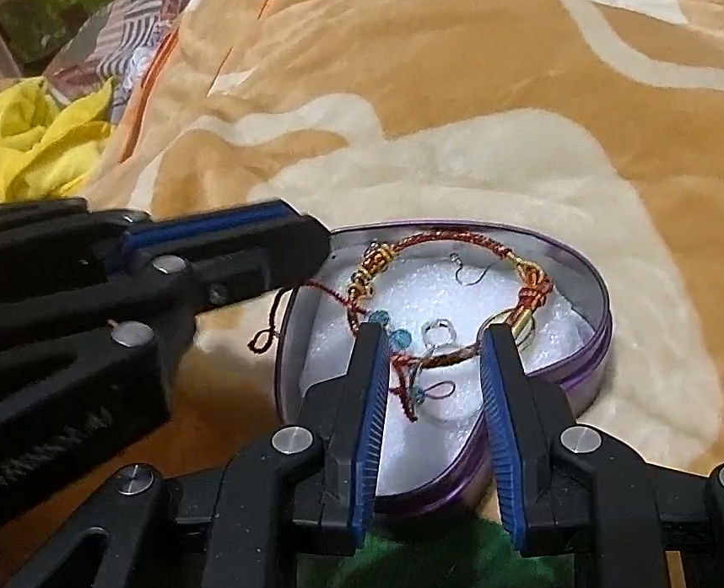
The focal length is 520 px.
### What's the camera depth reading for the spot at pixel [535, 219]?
7.5 inches

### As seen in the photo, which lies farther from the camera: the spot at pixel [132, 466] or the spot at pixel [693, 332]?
the spot at pixel [693, 332]

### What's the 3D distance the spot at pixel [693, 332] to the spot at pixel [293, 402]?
5.0 inches

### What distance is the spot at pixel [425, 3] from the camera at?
10.1 inches

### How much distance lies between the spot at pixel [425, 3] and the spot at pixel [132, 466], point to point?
10.7 inches

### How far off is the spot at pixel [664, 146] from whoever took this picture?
7.4 inches

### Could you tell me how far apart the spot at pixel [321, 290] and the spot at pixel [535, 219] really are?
3.4 inches

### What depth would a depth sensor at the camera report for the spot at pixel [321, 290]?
6.8 inches

